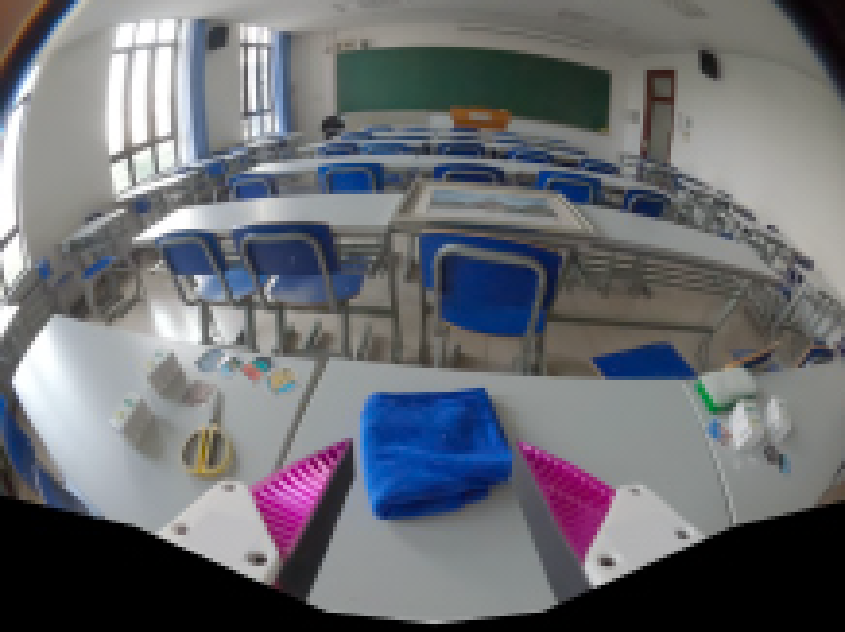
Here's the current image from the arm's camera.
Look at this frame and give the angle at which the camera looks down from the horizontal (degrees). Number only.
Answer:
36
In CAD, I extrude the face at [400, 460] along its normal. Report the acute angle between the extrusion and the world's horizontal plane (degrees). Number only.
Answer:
79
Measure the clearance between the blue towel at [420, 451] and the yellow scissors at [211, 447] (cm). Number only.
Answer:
17.8
